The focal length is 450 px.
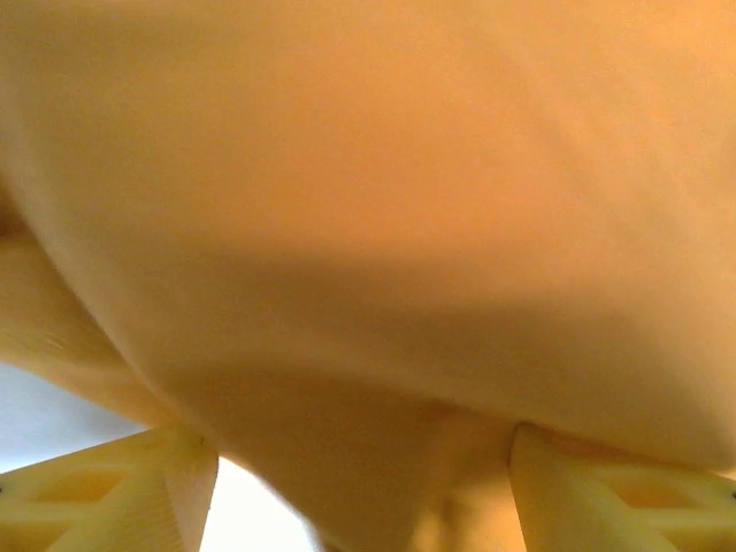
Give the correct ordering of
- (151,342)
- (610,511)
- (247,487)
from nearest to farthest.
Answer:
(610,511) < (151,342) < (247,487)

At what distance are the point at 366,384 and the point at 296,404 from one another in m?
0.01

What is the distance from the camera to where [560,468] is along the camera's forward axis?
0.239ft

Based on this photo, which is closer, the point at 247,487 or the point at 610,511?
the point at 610,511

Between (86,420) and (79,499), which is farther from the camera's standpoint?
(86,420)

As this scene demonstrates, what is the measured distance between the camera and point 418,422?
0.09 metres

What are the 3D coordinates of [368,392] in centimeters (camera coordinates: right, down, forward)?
(0.2, 2.3, 9.1)

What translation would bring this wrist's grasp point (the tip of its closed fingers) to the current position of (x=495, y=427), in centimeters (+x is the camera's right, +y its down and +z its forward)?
(2.7, -0.4, 0.0)

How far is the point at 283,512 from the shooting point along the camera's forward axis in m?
0.11

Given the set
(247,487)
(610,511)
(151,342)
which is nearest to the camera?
(610,511)

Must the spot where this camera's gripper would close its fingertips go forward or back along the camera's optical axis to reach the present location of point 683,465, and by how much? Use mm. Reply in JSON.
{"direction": "back", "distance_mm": 21}

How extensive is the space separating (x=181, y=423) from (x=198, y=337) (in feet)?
0.06

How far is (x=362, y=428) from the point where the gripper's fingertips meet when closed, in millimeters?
4

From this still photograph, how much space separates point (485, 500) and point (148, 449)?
0.07 metres

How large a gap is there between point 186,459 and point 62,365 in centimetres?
3.8

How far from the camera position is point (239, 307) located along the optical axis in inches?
3.32

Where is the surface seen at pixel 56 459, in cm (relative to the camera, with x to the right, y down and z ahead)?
(-5.0, 2.9, 7.3)

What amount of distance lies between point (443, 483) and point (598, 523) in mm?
39

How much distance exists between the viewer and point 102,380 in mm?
96

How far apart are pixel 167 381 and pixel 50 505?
3.0 cm

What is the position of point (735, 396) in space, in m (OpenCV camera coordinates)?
(0.072, 0.022, 0.085)

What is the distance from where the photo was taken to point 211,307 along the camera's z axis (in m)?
0.08

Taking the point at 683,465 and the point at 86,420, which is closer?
the point at 683,465

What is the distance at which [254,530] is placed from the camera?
112 millimetres

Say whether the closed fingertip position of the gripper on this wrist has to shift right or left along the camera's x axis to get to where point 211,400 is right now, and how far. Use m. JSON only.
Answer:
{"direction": "left", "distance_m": 0.030}

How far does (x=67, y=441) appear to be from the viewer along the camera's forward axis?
0.10 metres

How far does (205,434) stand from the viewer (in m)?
0.09
